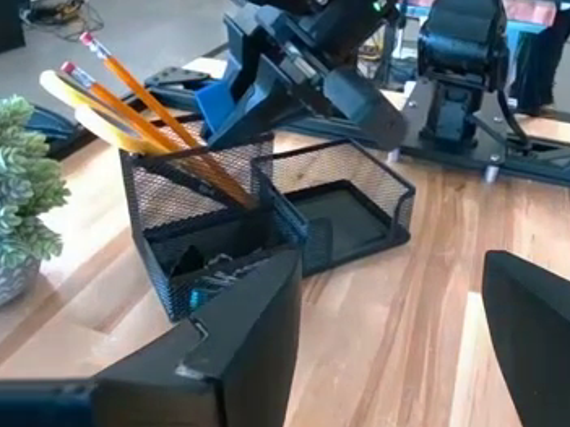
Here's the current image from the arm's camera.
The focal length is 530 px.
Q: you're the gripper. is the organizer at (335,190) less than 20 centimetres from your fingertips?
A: nope
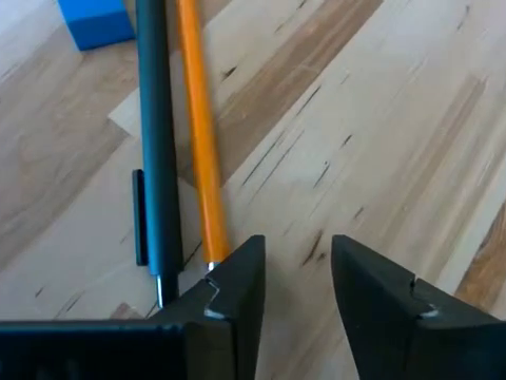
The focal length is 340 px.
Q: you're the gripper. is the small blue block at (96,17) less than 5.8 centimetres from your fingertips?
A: nope
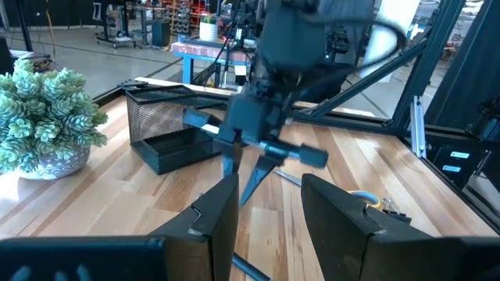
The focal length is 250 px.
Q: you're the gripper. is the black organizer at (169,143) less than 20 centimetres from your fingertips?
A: nope
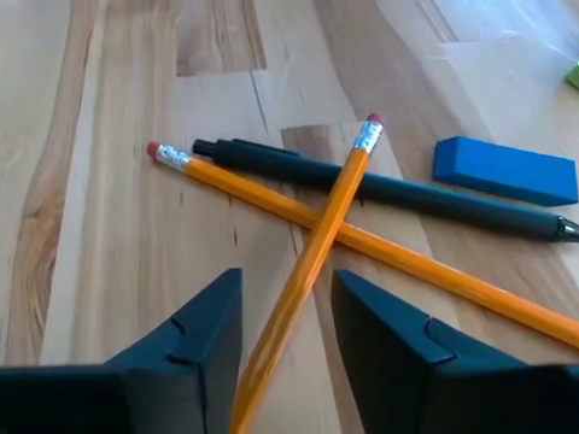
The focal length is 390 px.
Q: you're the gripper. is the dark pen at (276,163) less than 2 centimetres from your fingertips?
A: nope
